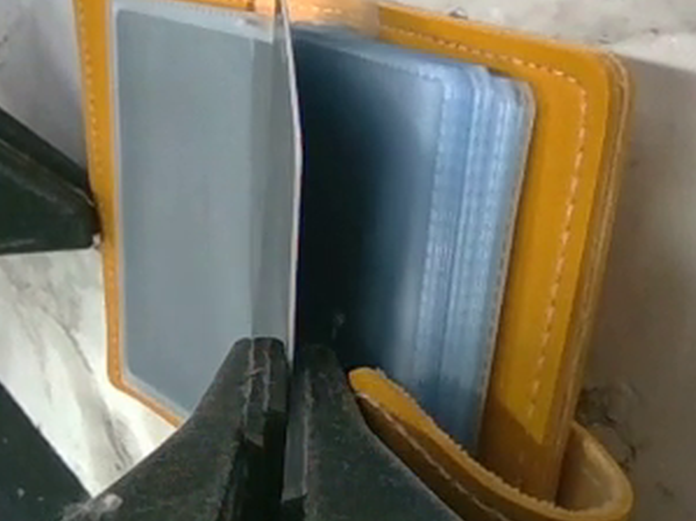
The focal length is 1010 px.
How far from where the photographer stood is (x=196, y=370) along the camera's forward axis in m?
0.194

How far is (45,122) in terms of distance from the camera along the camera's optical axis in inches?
10.99

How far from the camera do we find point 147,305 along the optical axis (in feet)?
0.674

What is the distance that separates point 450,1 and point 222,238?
0.054 m

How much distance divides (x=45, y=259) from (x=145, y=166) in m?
0.115

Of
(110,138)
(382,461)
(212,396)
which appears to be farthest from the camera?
(110,138)

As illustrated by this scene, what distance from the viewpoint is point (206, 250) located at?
0.581 feet

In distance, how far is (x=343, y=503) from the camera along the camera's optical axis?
86 millimetres

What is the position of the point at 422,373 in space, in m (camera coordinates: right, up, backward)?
(0.010, -0.015, -0.136)

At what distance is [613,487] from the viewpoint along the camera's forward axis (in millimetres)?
125

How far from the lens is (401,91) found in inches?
5.09

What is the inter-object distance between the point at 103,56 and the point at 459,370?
10.8 centimetres

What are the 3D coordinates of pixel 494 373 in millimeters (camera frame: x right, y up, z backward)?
(18, -14, -127)

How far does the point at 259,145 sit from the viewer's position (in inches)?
6.02

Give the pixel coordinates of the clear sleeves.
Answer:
(408, 219)

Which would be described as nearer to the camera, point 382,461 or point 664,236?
point 382,461

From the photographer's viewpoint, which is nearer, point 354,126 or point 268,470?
point 268,470

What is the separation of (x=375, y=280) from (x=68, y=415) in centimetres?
18.2
